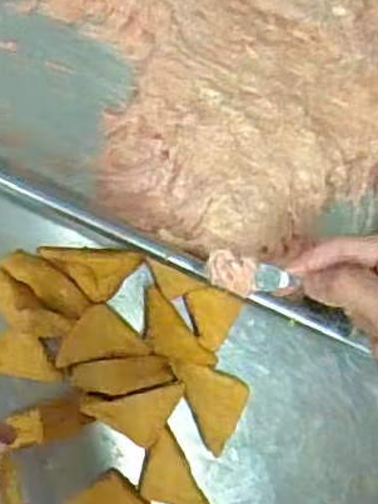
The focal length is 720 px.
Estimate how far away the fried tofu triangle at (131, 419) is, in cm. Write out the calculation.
Endpoints: (82, 411), (182, 396)
Actual size: about 7.8 cm
Apparent size = sqrt((182 - 82)^2 + (411 - 396)^2) = 101 px
Distance = focal length * actual size / apparent size = 720 * 7.8 / 101 = 55.6 cm
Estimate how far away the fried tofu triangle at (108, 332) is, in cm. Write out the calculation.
Endpoints: (56, 364), (149, 348)
Actual size: about 7.5 cm
Apparent size = sqrt((149 - 56)^2 + (364 - 348)^2) = 94 px
Distance = focal length * actual size / apparent size = 720 * 7.5 / 94 = 57.4 cm
